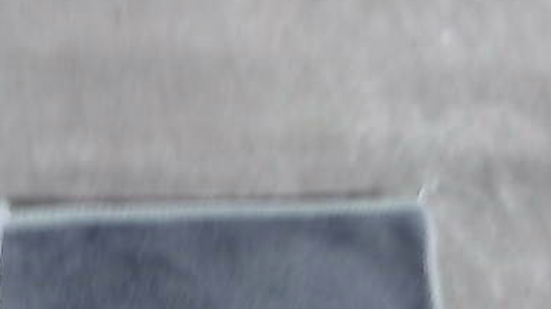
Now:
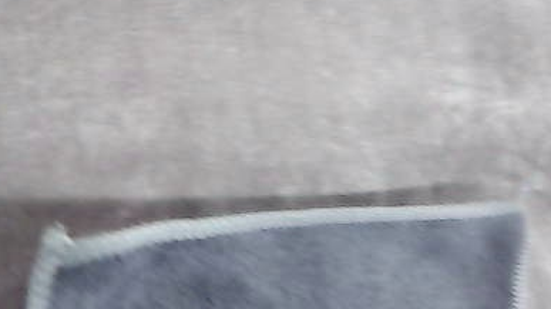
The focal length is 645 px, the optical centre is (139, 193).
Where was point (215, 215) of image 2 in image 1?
[136, 204]
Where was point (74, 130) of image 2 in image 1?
[27, 147]
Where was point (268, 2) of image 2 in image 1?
[184, 56]
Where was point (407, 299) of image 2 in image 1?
[321, 276]
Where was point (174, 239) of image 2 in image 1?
[106, 223]
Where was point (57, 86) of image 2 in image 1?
[14, 118]
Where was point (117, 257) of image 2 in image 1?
[60, 233]
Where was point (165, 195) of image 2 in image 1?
[99, 192]
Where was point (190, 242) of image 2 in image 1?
[120, 225]
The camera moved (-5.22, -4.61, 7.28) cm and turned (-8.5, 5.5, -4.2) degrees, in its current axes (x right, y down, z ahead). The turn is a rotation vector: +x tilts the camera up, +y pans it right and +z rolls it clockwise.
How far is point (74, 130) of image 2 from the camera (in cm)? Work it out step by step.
Same point in image 1: (27, 147)
Lens distortion: small
Without the rotation = (27, 147) rotated by (8.5, -5.5, 4.2) degrees = (-34, 36)
Disparity in x = -34 - 74 = -108 px
Pixels from centre = -34 - 139 = -173 px
Depth = (focal length · move right - pixels from centre · move ahead) / disparity = (645 · (-5.22) - (-173) · 7.28) / (-108) = (-3366.9 - (-1259.44)) / (-108) = -2107.46 / (-108) = 19.5 cm
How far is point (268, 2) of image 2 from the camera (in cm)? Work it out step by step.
Same point in image 1: (184, 56)
Lens distortion: small
Without the rotation = (184, 56) rotated by (8.5, -5.5, 4.2) degrees = (136, -46)
Disparity in x = 136 - 268 = -132 px
Pixels from centre = 136 - 139 = -3 px
Depth = (focal length · move right - pixels from centre · move ahead) / disparity = (645 · (-5.22) - (-3) · 7.28) / (-132) = (-3366.9 - (-21.84)) / (-132) = -3345.06 / (-132) = 25.3 cm
